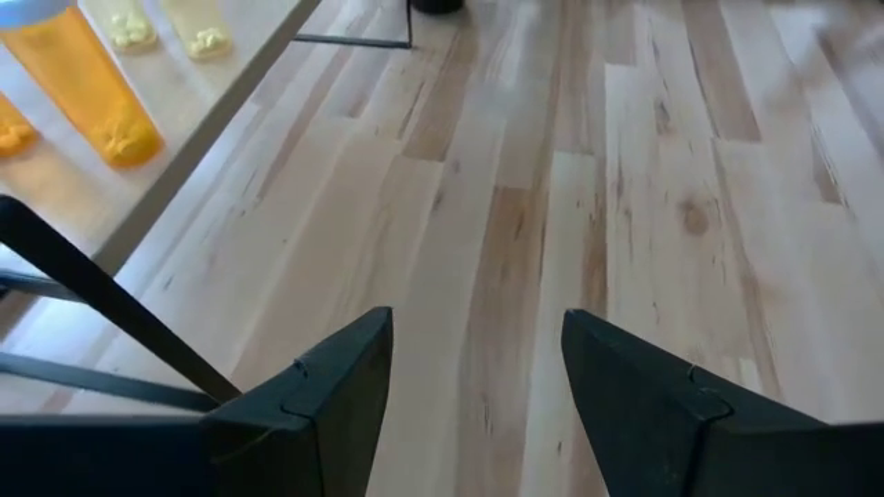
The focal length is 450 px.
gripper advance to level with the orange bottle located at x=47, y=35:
59 millimeters.
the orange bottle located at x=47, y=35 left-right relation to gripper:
Left.
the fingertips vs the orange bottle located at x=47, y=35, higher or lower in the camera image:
Lower.
